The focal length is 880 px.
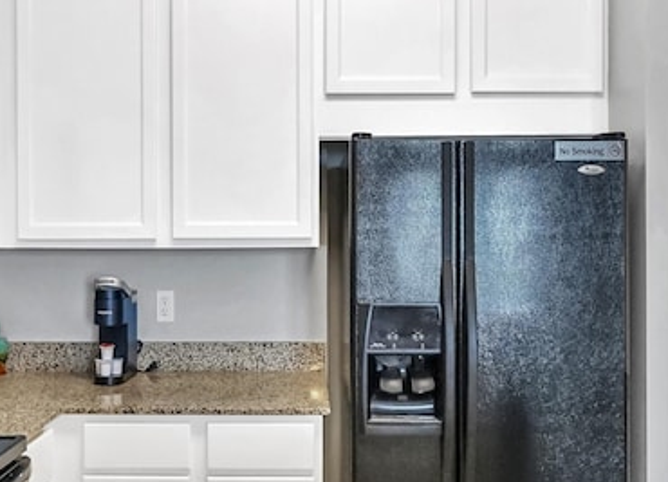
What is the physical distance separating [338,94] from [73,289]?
115cm

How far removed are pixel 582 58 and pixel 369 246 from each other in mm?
938

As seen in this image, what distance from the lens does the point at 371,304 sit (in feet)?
7.78

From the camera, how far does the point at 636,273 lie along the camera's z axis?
2542 mm

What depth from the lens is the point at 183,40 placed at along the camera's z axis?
8.91ft

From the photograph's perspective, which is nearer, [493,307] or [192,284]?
[493,307]

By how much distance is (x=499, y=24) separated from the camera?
8.97ft

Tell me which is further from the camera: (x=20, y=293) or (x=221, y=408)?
(x=20, y=293)

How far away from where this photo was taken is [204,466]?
2402 millimetres

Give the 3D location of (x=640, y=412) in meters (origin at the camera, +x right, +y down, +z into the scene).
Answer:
(0.86, 0.49, 2.51)

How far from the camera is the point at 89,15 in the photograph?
2.72 metres

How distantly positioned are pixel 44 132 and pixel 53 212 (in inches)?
9.7

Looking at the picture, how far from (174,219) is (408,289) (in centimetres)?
80

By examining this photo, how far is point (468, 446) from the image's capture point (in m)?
2.36

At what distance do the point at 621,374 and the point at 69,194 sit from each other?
5.59 feet

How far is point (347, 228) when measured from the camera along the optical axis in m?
2.44

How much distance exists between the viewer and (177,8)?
8.91 feet

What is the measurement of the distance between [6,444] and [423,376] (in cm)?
109

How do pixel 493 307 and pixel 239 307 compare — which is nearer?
pixel 493 307

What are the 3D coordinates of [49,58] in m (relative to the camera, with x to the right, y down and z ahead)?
(-0.88, -0.56, 2.71)

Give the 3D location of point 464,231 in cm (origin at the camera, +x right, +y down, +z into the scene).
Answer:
(35, -2, 239)
